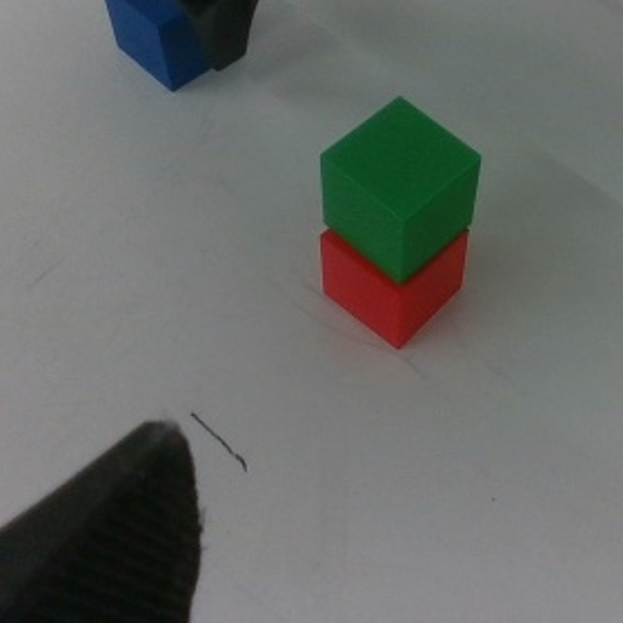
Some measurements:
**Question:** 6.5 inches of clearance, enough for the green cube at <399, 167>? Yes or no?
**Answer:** Yes

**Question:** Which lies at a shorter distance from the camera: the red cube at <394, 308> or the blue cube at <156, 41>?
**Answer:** red cube

